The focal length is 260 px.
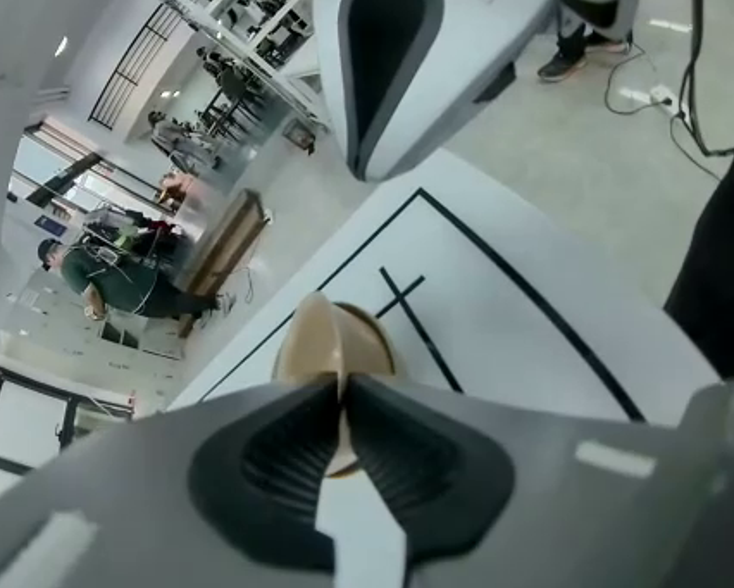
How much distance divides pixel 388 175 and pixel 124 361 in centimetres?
301.2

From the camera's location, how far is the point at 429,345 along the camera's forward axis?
8.06 inches

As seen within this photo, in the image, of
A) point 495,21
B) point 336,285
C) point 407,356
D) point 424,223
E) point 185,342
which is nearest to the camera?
point 495,21

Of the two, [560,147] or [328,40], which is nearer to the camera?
[328,40]

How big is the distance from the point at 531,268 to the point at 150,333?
10.841 feet

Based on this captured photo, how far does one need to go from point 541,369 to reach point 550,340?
19 mm

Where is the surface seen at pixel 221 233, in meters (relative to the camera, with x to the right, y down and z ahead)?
(-1.563, -0.610, 2.476)

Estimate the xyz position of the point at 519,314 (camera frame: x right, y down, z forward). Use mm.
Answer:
(104, 17, 171)

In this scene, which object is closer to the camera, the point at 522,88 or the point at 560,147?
the point at 560,147

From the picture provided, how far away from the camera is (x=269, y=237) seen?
2.193m

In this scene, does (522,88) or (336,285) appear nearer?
(336,285)

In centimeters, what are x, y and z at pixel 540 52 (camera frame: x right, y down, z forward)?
(114.6, -141.4, 104.2)

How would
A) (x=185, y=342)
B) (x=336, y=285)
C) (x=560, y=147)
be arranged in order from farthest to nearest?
(x=185, y=342) → (x=560, y=147) → (x=336, y=285)

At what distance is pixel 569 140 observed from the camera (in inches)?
37.00

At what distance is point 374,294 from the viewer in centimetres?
25.2

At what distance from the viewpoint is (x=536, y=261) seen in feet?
0.561

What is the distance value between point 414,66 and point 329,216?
5.923 feet

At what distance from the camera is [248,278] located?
7.228 feet

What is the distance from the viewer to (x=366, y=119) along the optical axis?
100mm

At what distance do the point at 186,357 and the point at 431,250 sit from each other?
3.130m

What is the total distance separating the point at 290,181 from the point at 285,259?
907 millimetres

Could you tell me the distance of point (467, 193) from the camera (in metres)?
0.218

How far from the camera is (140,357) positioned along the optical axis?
81.69 inches
